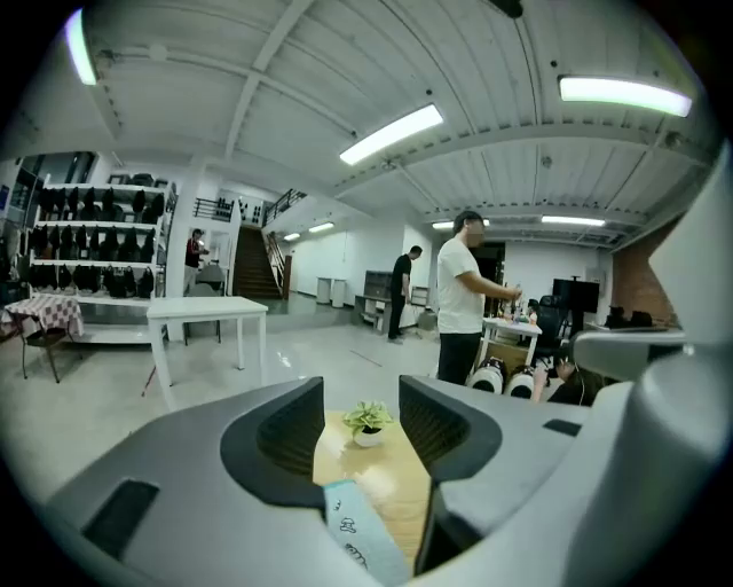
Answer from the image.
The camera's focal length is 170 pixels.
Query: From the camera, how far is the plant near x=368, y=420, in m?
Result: The depth of the plant near x=368, y=420 is 0.273 m.
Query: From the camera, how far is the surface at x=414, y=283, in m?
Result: The depth of the surface at x=414, y=283 is 4.106 m.
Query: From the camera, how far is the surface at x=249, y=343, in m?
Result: The depth of the surface at x=249, y=343 is 2.205 m.
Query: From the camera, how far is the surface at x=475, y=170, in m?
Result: The depth of the surface at x=475, y=170 is 2.077 m.
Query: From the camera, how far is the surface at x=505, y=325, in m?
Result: The depth of the surface at x=505, y=325 is 1.597 m.
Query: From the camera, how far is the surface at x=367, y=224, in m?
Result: The depth of the surface at x=367, y=224 is 4.311 m.
